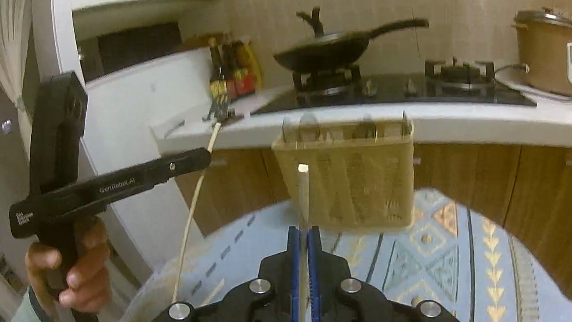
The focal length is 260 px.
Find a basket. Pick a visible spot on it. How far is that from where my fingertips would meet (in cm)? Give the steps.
Where the fingertips would meet: pixel (305, 245), depth ~ 12.9 cm
Basket: pixel (361, 180), depth ~ 32.0 cm
Forward = object depth - fingertip depth = 32.0 - 12.9 = 19.1 cm
Right of the fingertips ~ 7.2 cm
Down from the fingertips ~ -2.9 cm
Total distance = sqrt(forward**2 + right**2 + down**2) = sqrt(19.1**2 + 7.2**2 + (-2.9)**2) = 20.6 cm
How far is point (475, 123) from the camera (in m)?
0.383
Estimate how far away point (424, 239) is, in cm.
31.8
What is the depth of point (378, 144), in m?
0.282
